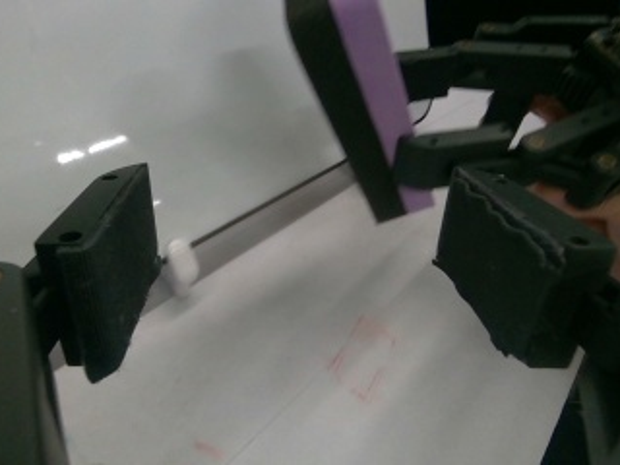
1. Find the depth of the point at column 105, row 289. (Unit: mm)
Close to 74 mm.
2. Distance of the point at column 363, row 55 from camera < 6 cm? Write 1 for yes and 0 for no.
0
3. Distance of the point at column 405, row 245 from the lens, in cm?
The point at column 405, row 245 sits about 30.0 cm away.
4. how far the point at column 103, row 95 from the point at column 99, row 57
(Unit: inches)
Roughly 0.6 in in a straight line.
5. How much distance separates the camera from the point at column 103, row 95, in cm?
Close to 16.5 cm.
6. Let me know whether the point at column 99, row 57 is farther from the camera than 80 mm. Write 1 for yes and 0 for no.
1
